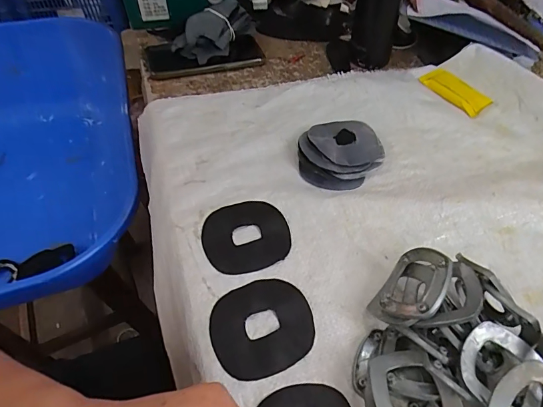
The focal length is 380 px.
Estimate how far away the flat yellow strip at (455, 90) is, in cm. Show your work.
Endpoints: (427, 72), (483, 109)
Real span ≈ 9.6 cm
Span in pixels = √((483 − 427)² + (109 − 72)²) = 67 px
Depth = focal length × real span / span in pixels = 380 × 9.6 / 67 = 54.4 cm
